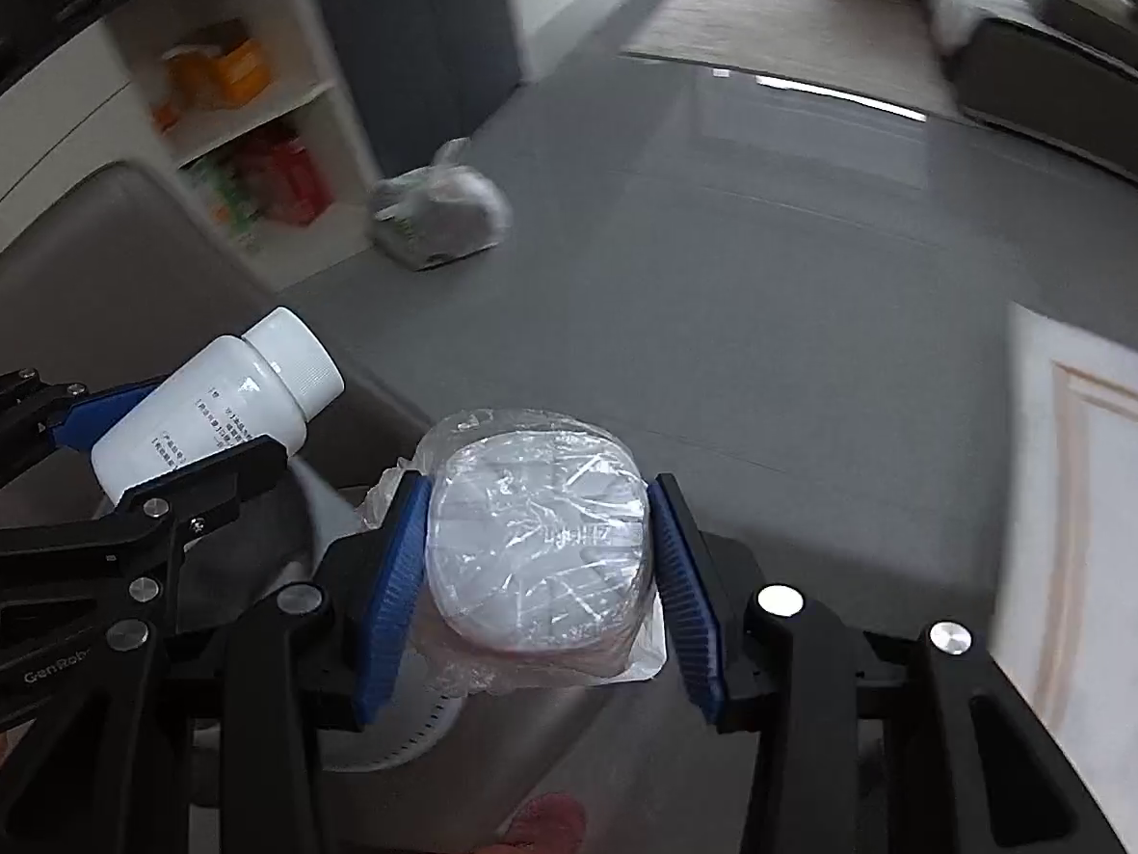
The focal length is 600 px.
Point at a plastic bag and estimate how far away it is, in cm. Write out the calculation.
Position in the image: (434, 214)
Opposite edges: (380, 247), (490, 182)
Span in the image = sqrt((490 - 380)^2 + (247 - 182)^2) = 128 px
Physical span ≈ 33.6 cm
Depth = focal length * physical span / span in the image = 600 * 33.6 / 128 = 157.5 cm
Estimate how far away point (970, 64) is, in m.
1.481
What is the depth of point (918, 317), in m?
1.179
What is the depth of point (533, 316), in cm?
137.2
